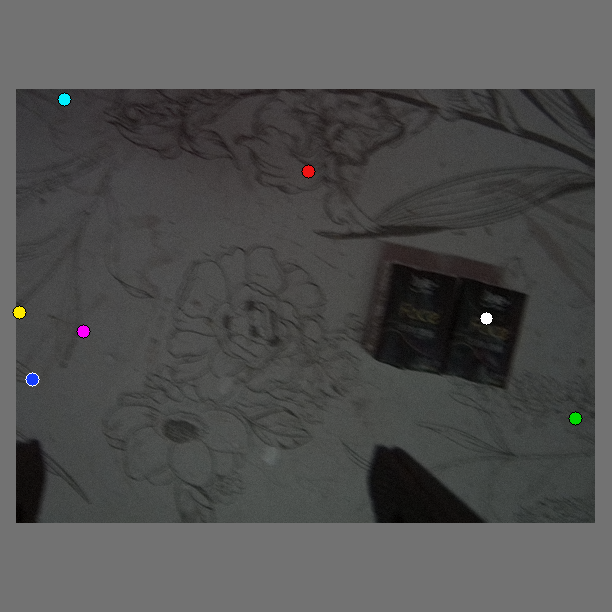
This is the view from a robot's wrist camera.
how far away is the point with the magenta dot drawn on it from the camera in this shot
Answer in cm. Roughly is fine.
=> 22 centimeters
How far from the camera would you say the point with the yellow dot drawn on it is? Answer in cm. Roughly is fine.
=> 20 centimeters
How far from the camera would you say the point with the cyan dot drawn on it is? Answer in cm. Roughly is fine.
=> 19 centimeters
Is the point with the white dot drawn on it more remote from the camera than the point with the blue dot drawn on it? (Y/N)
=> Y
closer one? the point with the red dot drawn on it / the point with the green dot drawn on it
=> the point with the red dot drawn on it
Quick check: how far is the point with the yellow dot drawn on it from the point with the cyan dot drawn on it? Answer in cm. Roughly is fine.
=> 13 centimeters
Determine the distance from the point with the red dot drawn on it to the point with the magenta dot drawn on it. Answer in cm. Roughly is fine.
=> 18 centimeters
